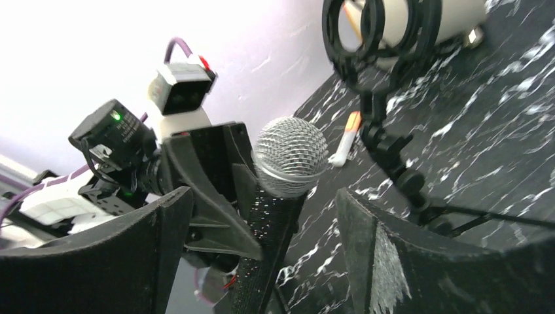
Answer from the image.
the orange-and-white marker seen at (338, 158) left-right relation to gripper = right
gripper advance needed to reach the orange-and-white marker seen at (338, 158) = 0.247 metres
